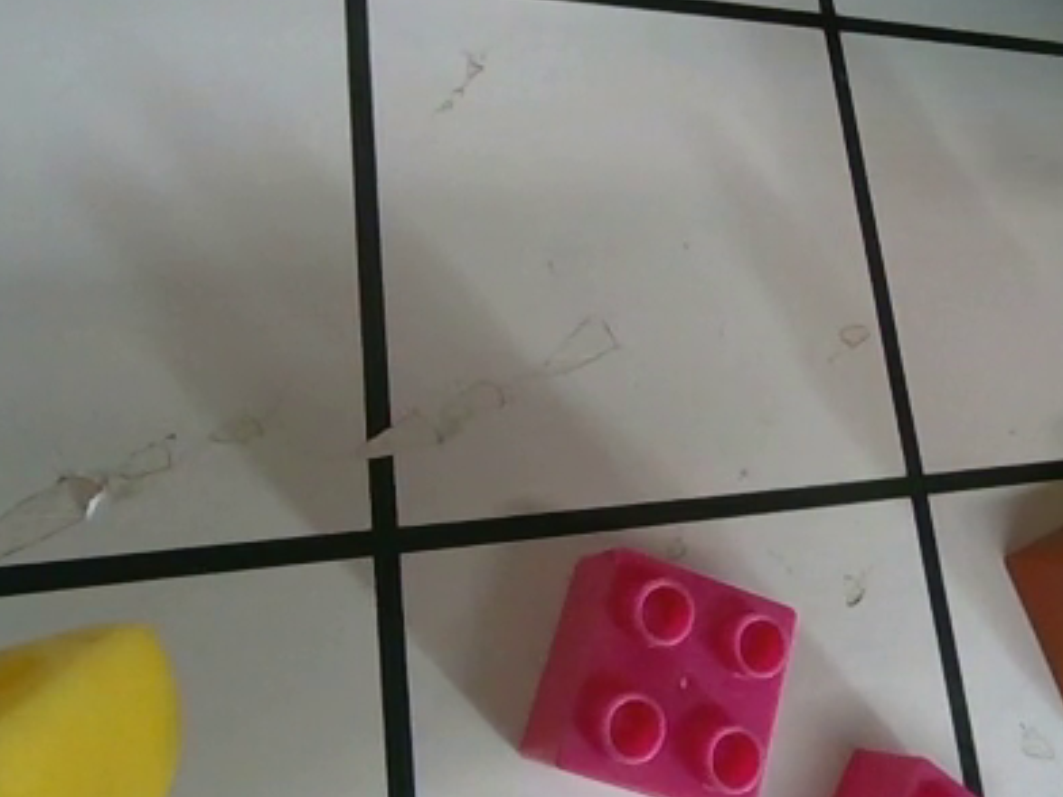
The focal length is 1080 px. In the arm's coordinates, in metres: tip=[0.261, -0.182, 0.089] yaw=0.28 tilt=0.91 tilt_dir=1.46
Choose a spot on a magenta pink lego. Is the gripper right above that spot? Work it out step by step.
Magenta pink lego: pixel (657, 695)
Going straight down, the gripper lands at: (467, 682)
Offset right in the image ≈ 0.022 m
Offset up in the image ≈ -0.001 m
Image right, in the arm's axes = (cos(yaw), sin(yaw)) = (cos(0.28), sin(0.28)) = (0.961, 0.276)
Image up, in the arm's axes = (-sin(yaw), cos(yaw)) = (-0.276, 0.961)
Move = offset right × image right + offset up × image up = 0.022 × (0.961, 0.276) + (-0.001) × (-0.276, 0.961) = (0.021, 0.005) m
New position = tip + move = (0.261, -0.182) + (0.021, 0.005) = (0.282, -0.177) m
Length of the move = √(0.021² + 0.005²) = 0.022 m
Lined up (within 0.02 m)? 0.022 ≥ 0.02, so no
